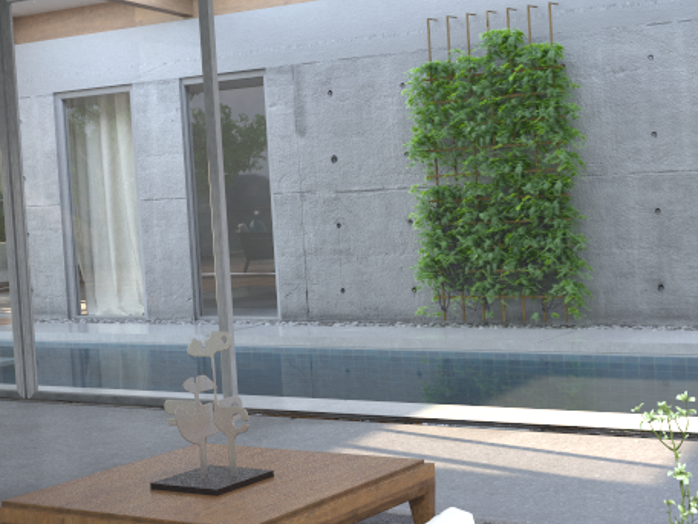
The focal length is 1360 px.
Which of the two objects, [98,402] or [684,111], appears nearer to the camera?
[98,402]

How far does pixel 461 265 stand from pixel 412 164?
3.28 feet

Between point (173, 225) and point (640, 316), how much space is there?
4.46 meters

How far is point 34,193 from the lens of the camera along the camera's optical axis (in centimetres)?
920

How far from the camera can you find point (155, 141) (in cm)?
854

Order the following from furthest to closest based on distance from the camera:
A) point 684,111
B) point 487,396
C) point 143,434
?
point 684,111 > point 487,396 > point 143,434

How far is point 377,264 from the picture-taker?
12.7 meters

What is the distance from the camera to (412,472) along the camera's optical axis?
4728 mm

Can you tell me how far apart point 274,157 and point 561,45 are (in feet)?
10.9

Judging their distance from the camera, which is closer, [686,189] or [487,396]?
[487,396]

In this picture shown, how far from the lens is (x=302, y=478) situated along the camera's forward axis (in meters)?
4.66

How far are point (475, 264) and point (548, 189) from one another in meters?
0.93

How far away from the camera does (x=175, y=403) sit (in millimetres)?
4804

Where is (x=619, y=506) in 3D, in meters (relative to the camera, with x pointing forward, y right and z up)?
(5.38, 1.08, -0.97)

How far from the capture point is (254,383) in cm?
984

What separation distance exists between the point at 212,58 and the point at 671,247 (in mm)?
4550

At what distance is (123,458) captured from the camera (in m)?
7.06

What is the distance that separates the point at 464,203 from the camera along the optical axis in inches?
463

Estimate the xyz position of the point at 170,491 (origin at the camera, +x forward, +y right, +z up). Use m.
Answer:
(4.61, -0.60, -0.77)

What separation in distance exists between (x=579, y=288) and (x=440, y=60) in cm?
237

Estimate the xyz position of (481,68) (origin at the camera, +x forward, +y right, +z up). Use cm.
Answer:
(1160, 114, 167)

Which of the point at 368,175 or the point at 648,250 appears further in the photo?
the point at 368,175

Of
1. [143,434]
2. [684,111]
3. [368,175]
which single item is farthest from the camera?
[368,175]
